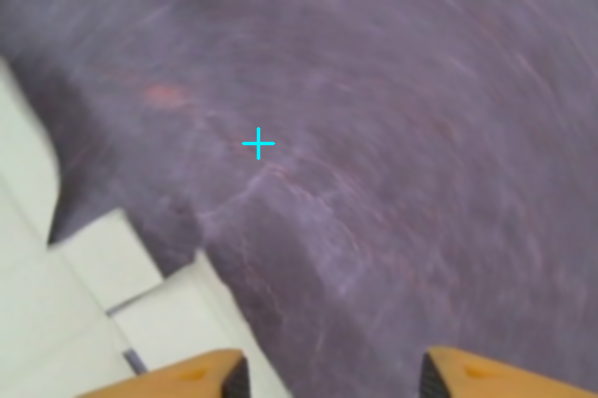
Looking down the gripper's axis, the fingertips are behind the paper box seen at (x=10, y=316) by 9 cm.
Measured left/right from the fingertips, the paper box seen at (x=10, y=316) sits 14 cm to the left.
